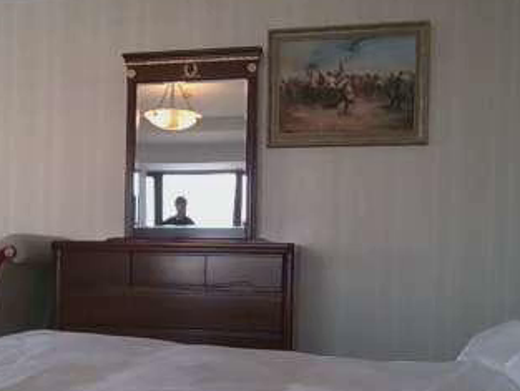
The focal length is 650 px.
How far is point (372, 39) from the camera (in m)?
3.23
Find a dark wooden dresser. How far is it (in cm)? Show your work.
Pixel: (208, 293)
Endpoints: (57, 290), (292, 295)
Size in pixels = √((292 − 57)² + (295 − 290)²) = 235 px
True size ≈ 111.2 cm
Distance = focal length × true size ÷ size in pixels = 650 × 111.2 ÷ 235 = 307.6 cm
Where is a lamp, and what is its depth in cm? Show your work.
Pixel: (166, 115)
Endpoints: (158, 127), (188, 97)
Size in pixels = √((188 − 158)² + (127 − 97)²) = 42 px
True size ≈ 22.5 cm
Distance = focal length × true size ÷ size in pixels = 650 × 22.5 ÷ 42 = 348.2 cm
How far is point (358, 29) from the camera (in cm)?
324.8
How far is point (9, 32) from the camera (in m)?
3.65
